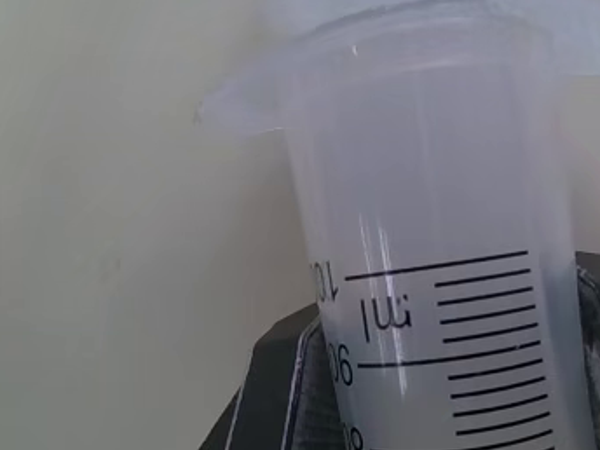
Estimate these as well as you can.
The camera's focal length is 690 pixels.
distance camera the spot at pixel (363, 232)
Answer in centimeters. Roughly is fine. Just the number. 8
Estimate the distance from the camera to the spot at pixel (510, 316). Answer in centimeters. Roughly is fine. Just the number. 7
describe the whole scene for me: A translucent plastic measuring container with black graduation lines and an ml label fills the right side of the view. Dark gripper-like parts show on either side of it near the bottom. The background is a plain, pale surface.
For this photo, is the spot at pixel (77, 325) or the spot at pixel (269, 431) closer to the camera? spot at pixel (269, 431)
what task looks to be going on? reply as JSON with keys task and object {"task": "holding or handling a measuring container", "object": "translucent plastic container with ml graduations"}
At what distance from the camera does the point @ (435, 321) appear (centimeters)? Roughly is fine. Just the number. 8
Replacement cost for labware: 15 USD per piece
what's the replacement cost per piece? The replacement cost is 15 USD per piece.
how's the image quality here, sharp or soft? A bit soft and hazy
